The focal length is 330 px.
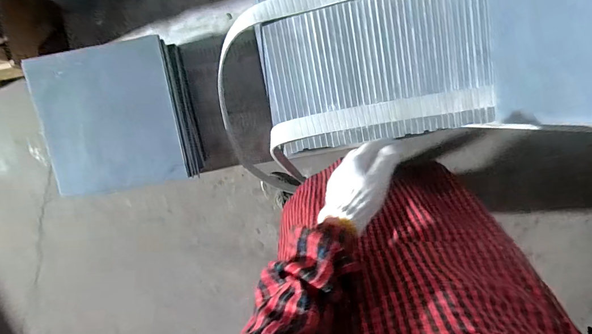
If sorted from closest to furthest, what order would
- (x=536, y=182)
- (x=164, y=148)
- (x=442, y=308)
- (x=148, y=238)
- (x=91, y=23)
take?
1. (x=442, y=308)
2. (x=164, y=148)
3. (x=91, y=23)
4. (x=536, y=182)
5. (x=148, y=238)

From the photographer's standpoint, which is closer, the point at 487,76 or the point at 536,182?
the point at 487,76

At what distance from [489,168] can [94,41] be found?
1.22 metres

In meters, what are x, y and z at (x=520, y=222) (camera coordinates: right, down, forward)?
(0.749, 0.184, 1.103)

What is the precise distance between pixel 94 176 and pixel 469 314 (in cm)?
75.1

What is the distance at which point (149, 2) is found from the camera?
0.82m

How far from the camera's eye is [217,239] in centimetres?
123.5

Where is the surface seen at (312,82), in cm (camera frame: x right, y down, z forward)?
(2.8, -14.9, 58.1)

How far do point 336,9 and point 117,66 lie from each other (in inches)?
18.07

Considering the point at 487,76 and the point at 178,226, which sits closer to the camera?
the point at 487,76

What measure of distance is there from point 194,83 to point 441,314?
0.78 metres

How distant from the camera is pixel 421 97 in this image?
574mm

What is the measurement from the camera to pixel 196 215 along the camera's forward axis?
1.18 m

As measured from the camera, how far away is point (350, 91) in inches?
22.83

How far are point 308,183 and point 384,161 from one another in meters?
0.35

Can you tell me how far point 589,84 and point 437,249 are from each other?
0.913 ft

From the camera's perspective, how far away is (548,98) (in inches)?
18.34

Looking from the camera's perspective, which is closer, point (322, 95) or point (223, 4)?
point (322, 95)

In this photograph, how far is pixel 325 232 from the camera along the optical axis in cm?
35.7

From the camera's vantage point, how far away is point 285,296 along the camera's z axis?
331 mm

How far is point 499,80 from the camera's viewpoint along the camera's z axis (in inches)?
21.10

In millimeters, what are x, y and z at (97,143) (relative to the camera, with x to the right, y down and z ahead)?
(-425, -50, 708)

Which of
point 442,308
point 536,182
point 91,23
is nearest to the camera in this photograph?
point 442,308
